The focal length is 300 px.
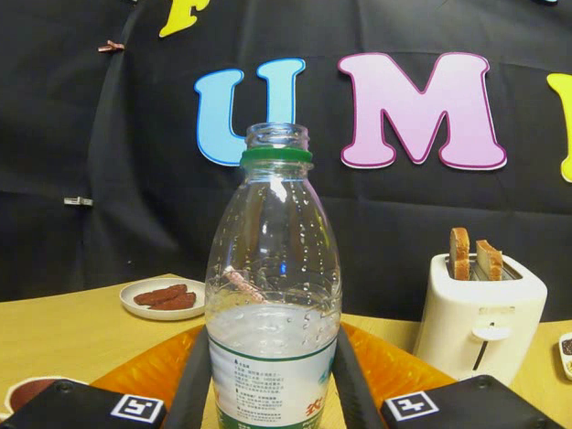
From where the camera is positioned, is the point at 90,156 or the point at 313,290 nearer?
the point at 313,290

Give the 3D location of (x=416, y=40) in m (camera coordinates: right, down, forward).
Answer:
(0.308, -0.454, 0.532)

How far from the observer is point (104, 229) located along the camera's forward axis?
976 mm

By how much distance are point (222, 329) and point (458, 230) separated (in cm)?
31.5

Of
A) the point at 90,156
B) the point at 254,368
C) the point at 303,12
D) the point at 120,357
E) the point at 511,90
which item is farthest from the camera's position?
the point at 90,156

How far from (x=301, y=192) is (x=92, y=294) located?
2.132 ft

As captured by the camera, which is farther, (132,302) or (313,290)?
(132,302)

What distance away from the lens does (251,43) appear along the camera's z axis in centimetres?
70.9

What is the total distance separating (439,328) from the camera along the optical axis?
0.238 m

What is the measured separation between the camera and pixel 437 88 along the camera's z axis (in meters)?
0.523

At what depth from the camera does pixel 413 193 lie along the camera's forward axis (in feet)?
1.844

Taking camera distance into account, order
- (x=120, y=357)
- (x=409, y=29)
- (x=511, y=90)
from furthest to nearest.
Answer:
(x=409, y=29), (x=511, y=90), (x=120, y=357)

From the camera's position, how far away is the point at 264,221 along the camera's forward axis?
111mm

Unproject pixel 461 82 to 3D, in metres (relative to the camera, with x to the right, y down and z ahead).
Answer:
(0.378, -0.316, 0.499)

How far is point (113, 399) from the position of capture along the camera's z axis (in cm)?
6.2

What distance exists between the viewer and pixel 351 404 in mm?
82

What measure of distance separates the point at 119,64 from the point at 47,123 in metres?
0.420

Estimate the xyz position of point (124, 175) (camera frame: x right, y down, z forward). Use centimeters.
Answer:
(-56.3, -15.6, 93.7)

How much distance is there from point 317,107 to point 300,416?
660 millimetres

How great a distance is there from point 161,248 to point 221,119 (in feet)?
1.574

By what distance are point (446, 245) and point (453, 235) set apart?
243mm

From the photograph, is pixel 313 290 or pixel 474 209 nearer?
pixel 313 290

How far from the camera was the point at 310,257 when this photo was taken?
111 millimetres
